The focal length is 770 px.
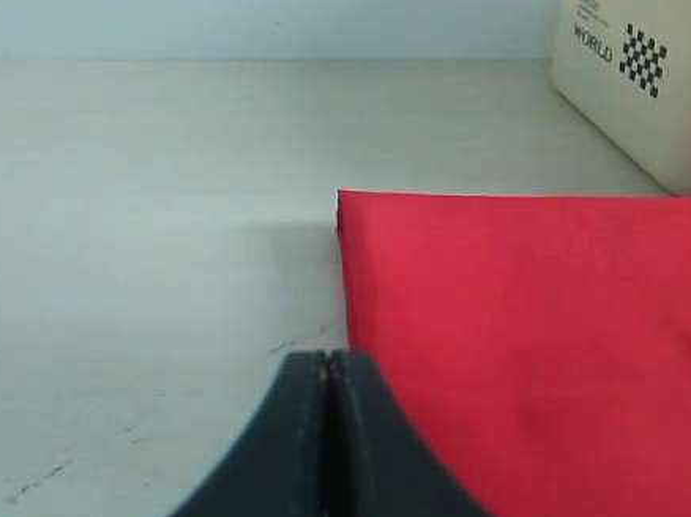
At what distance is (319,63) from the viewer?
2.109 ft

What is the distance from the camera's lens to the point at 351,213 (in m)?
0.440

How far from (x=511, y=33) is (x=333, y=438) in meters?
0.597

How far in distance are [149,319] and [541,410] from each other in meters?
0.192

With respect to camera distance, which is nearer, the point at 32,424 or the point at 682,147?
the point at 32,424

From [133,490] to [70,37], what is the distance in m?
0.429

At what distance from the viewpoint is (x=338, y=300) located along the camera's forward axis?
0.405m

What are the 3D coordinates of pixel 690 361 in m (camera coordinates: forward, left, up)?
(0.370, -0.159, -0.047)

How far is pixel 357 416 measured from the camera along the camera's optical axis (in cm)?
9.5

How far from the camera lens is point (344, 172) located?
0.507m

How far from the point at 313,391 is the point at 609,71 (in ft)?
1.583

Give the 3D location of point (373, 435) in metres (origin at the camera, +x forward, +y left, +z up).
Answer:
(0.091, -0.003, -0.020)

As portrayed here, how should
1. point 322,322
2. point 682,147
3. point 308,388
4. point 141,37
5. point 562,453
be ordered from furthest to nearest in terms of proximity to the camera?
point 141,37 → point 682,147 → point 322,322 → point 562,453 → point 308,388

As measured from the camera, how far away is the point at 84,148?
1.721 feet

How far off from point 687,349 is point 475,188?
0.166 meters

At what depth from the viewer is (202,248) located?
1.438 feet

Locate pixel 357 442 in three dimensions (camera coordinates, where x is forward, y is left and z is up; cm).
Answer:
(9.0, -0.1, -2.1)

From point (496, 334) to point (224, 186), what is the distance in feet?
0.672

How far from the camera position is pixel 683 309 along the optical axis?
39.6cm

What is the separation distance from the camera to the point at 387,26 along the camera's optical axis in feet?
2.061

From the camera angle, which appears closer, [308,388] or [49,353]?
[308,388]

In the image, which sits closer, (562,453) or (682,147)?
(562,453)

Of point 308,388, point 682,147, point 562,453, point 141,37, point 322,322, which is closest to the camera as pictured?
point 308,388
